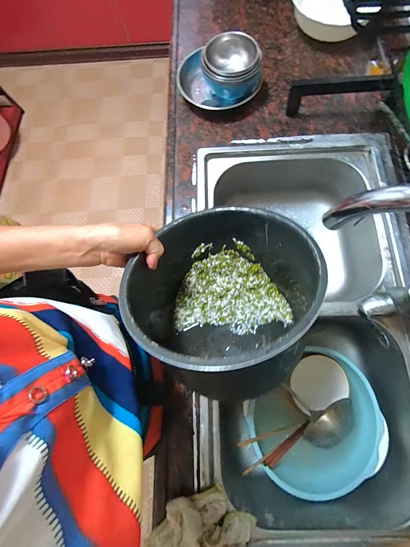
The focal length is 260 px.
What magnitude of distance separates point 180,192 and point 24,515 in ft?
1.747

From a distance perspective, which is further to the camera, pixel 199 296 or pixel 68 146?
pixel 68 146

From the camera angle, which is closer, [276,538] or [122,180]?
[276,538]

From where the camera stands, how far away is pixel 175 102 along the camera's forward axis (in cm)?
63.9

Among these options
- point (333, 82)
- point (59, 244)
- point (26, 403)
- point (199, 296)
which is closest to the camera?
point (26, 403)

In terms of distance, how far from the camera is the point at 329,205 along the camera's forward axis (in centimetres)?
71.1

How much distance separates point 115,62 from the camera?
1.688 metres

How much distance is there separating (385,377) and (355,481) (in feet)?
0.719

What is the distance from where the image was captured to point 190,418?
1.646ft

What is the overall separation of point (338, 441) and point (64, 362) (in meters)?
0.580

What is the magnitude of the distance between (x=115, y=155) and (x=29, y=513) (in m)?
1.732

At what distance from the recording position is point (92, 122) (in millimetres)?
1656

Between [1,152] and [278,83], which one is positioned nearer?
[278,83]

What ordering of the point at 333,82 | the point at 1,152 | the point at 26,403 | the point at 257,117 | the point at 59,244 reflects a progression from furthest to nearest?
the point at 1,152 > the point at 257,117 > the point at 333,82 > the point at 59,244 > the point at 26,403

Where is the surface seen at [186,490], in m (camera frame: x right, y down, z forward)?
(-0.026, 0.350, 0.472)

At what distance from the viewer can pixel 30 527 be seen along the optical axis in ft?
0.625

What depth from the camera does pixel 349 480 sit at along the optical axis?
526 millimetres

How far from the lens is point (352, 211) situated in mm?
239

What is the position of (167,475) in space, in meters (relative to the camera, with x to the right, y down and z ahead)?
(-0.058, 0.331, 0.480)

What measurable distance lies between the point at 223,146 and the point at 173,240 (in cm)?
29.0

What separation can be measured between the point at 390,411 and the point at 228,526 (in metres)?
0.395

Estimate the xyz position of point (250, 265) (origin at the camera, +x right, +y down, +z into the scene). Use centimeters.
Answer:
(8.2, -1.9, 44.7)

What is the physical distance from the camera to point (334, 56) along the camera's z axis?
60.9 cm
